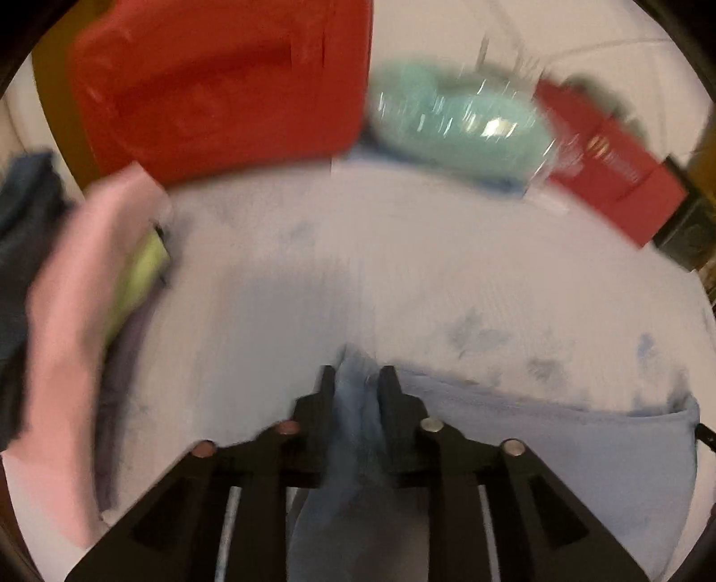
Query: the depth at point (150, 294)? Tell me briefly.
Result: Looks like 16.9cm.
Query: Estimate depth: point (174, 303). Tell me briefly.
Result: Point (174, 303) sits about 16.7cm away.
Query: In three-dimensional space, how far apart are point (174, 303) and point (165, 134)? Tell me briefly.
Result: About 18.9cm, straight-line.
